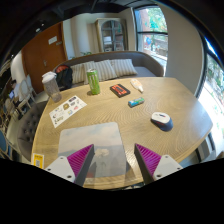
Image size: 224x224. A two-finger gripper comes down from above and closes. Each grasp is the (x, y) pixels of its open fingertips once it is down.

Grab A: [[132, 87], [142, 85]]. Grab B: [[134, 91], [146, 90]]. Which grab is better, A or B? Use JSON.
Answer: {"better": "A", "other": "off_balance"}

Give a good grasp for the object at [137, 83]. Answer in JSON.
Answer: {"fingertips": [[132, 87], [142, 85]]}

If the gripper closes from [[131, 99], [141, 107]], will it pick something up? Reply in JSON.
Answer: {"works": true}

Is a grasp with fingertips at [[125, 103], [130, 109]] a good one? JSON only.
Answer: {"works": false, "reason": "slips"}

